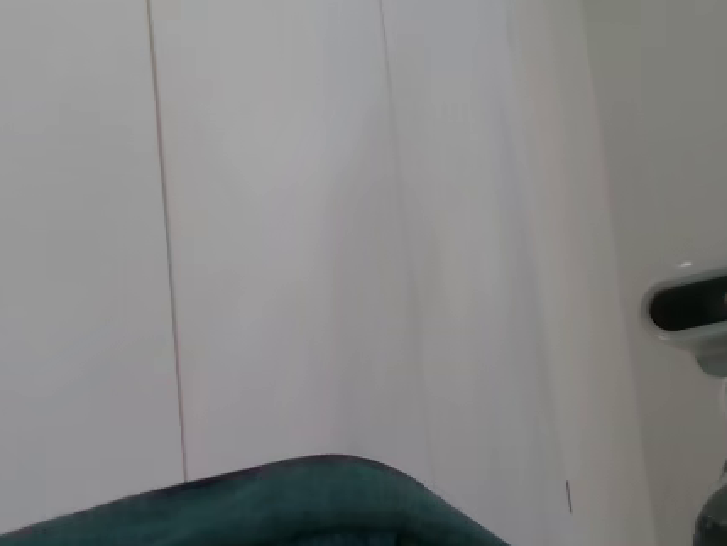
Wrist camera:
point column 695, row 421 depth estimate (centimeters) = 163
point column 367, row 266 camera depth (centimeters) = 98
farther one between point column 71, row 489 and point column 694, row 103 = point column 694, row 103
